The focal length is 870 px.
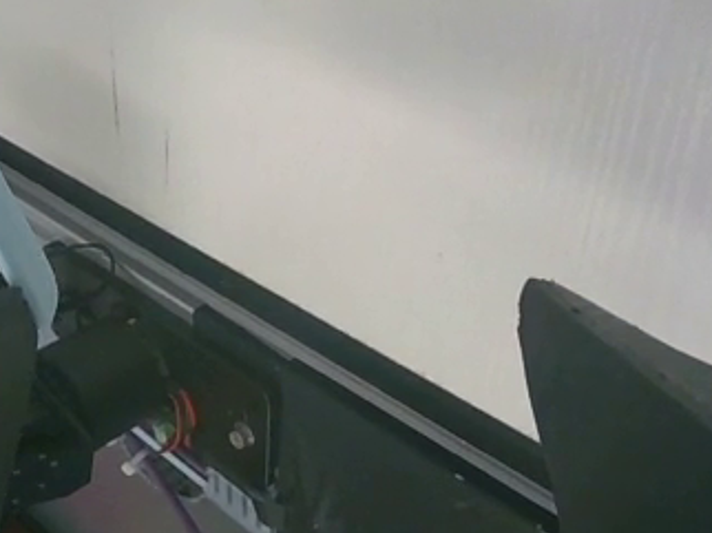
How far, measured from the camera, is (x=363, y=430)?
15.49 inches

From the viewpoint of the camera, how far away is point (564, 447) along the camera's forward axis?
0.435 feet

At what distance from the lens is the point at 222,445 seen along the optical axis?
1.528 feet

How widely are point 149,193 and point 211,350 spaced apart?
87mm

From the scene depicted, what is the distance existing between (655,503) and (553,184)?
0.635ft

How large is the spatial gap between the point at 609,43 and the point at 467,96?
0.053 meters

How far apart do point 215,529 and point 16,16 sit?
319 mm

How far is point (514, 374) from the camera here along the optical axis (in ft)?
1.077

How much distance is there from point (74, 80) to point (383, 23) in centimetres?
21.4

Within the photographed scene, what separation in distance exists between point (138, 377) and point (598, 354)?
37.2 centimetres

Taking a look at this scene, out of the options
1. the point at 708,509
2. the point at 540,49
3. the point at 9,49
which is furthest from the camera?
the point at 9,49

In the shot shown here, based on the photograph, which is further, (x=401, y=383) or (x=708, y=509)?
(x=401, y=383)

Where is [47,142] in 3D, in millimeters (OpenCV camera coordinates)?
(-179, -72, 485)

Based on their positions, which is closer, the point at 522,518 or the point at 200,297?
the point at 522,518

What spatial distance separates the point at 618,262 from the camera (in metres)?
0.282

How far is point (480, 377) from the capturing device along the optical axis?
33.9cm

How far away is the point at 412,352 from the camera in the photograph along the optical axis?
0.358 m

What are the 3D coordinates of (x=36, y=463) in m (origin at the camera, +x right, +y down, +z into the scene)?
(-0.149, 0.091, 0.398)

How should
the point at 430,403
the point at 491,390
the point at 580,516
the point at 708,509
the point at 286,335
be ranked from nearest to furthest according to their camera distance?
the point at 708,509
the point at 580,516
the point at 491,390
the point at 430,403
the point at 286,335

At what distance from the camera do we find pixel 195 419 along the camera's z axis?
0.472 m

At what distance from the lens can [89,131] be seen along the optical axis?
453mm

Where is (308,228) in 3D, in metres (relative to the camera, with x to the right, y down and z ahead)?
(-0.021, -0.016, 0.370)

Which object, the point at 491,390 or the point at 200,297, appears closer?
the point at 491,390
